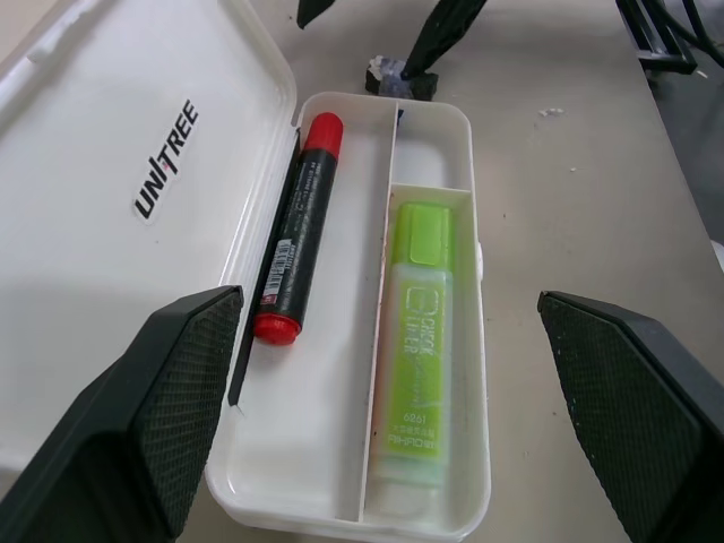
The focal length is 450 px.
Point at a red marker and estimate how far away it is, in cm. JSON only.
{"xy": [279, 316], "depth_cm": 15.7}
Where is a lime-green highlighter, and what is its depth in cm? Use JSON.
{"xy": [411, 421], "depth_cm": 14.2}
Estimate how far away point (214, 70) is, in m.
0.182
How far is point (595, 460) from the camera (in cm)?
7.9
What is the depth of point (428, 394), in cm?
14.7
